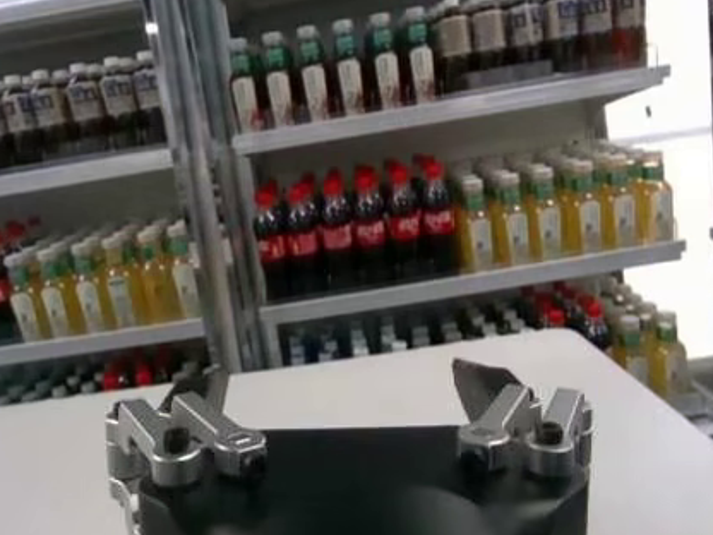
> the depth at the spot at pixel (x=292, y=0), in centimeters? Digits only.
134
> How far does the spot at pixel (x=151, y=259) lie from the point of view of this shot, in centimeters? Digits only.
119
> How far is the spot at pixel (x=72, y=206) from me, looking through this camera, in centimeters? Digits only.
146
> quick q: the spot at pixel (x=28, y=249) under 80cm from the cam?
nope
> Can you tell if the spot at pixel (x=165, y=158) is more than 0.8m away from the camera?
yep
